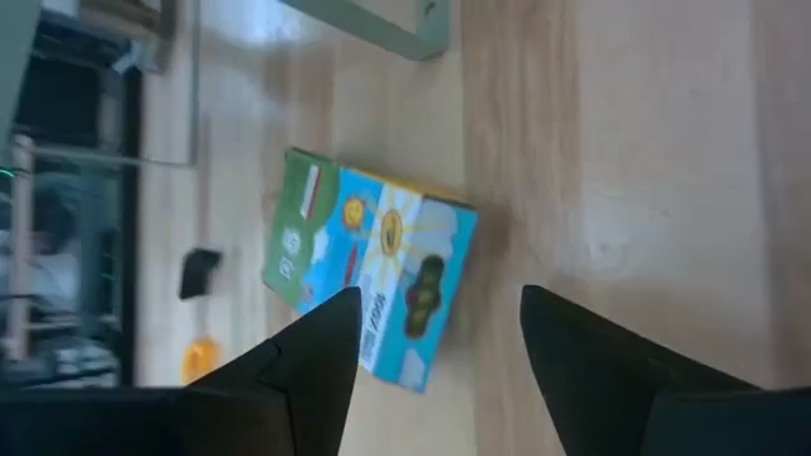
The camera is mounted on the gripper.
1. From fingertips to the teal printed cardboard box near 370,234, what's the distance?
a. 20mm
b. 12mm
c. 34mm
d. 58mm
d
